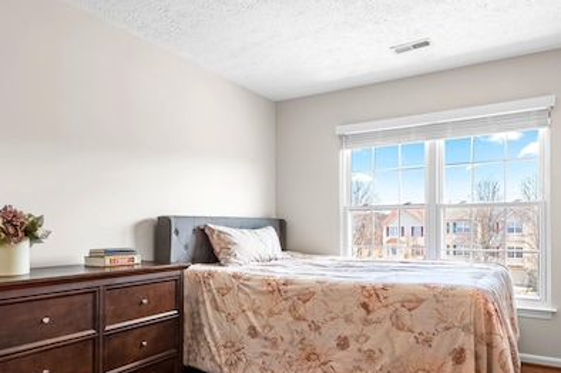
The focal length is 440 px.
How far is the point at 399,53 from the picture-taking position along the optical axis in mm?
3424

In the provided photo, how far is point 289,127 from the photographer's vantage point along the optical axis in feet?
15.2

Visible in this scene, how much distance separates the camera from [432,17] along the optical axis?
9.34 feet

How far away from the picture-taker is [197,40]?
3.22m

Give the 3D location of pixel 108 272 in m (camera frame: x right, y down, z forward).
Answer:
(-0.85, 0.43, 2.17)

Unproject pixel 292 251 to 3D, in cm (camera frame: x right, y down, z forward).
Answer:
(13, 67, 447)

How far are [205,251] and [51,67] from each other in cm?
164

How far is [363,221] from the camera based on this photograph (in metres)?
4.20

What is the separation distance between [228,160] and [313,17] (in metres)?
1.56

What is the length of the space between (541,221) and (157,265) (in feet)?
9.47

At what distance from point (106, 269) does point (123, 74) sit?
1.40 m

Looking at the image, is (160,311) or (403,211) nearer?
(160,311)

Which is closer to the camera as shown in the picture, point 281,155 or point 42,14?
point 42,14

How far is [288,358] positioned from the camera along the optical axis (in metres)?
2.48

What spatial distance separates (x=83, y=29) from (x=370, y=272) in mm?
2352

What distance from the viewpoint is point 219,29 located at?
303 centimetres

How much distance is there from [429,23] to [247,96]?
1.92 m

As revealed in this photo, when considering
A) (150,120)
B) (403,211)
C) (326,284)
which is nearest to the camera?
(326,284)

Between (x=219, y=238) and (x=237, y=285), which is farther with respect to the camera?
(x=219, y=238)

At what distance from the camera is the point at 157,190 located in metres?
3.23

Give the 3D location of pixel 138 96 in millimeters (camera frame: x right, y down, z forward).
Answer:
(-993, -629, 3122)

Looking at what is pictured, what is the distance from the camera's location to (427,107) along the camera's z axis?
3848 millimetres

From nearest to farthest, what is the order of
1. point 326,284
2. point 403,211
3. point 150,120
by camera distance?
point 326,284, point 150,120, point 403,211
